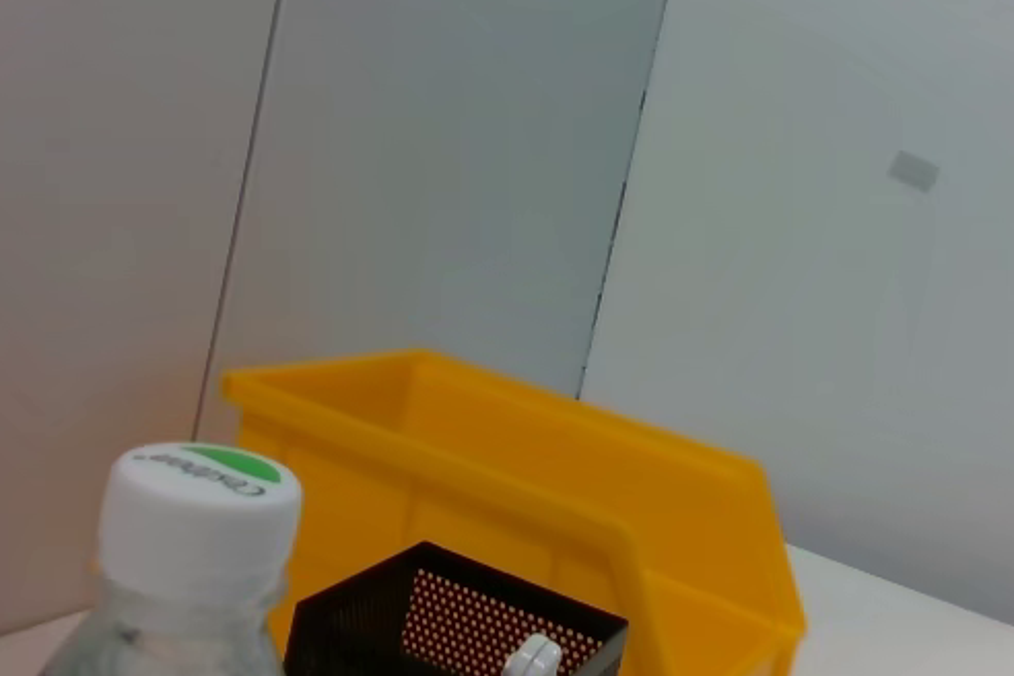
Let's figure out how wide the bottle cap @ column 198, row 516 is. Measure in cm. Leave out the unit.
3.1
